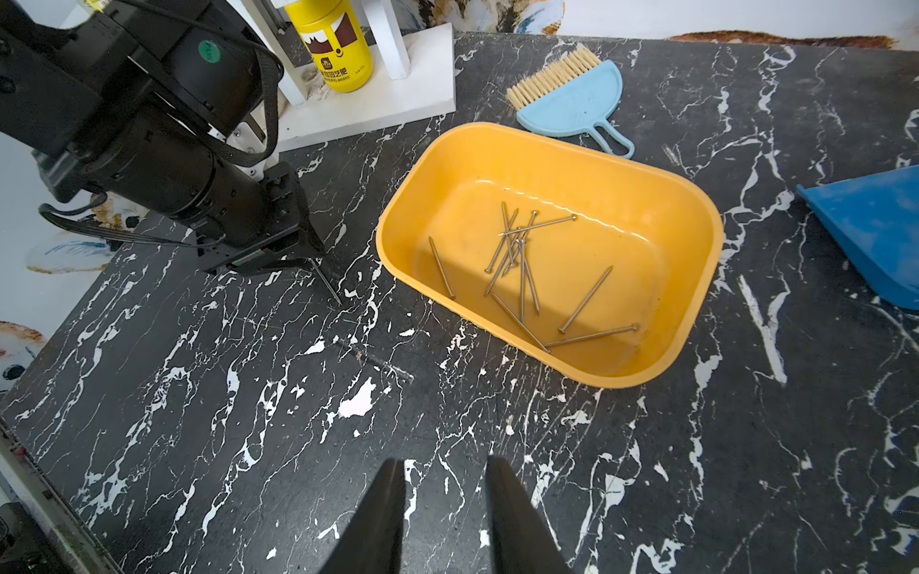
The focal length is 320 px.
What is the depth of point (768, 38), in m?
0.359
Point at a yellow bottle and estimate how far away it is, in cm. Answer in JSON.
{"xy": [343, 44], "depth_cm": 40.1}
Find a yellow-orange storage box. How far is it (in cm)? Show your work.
Position in the image: (671, 249)
Edges: (411, 170), (697, 313)
Span in the image = sqrt((697 - 411)**2 + (313 - 170)**2) = 320 px
True span ~ 24.9 cm
Depth = focal length * true span / span in the image = 320 * 24.9 / 320 = 24.9 cm
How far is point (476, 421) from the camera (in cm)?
27.2
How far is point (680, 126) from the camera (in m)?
0.331
